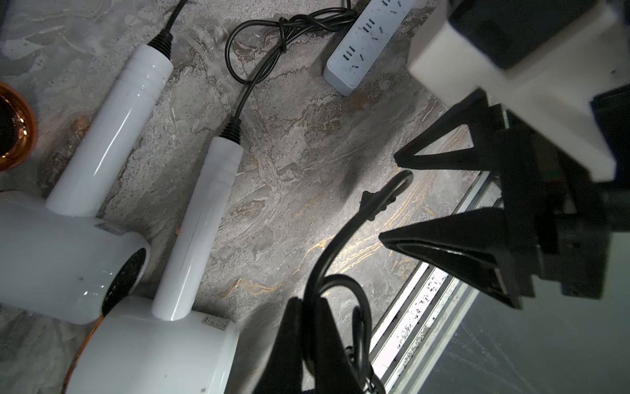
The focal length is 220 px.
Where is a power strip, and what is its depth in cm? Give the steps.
Pixel: (351, 60)
Edge pixels: (351, 27), (382, 49)
Apparent size = sqrt((382 - 351)^2 + (49 - 27)^2) = 38 px
Physical size ≈ 4.3 cm
Distance from the camera = focal length * physical size / apparent size = 220 * 4.3 / 38 = 24.9 cm
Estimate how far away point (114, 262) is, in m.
0.175
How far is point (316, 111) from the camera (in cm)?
27.1
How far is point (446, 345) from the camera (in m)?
0.283
